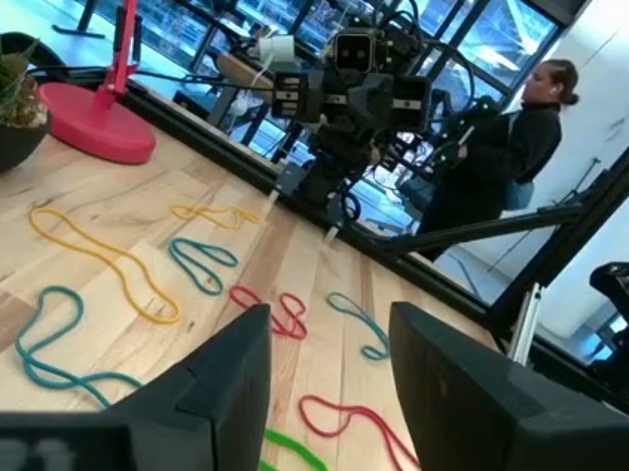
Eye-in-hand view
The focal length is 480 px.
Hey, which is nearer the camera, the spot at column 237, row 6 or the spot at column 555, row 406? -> the spot at column 555, row 406
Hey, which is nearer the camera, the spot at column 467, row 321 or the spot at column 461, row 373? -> the spot at column 461, row 373
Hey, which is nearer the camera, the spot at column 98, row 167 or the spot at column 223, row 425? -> the spot at column 223, row 425
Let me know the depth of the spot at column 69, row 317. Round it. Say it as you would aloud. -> thirty-one centimetres
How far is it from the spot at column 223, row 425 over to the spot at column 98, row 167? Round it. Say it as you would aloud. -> fifty-two centimetres
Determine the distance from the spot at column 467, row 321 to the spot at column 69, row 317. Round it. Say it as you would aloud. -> sixty-four centimetres
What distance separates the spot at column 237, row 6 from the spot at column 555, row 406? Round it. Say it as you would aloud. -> four hundred fifty-one centimetres
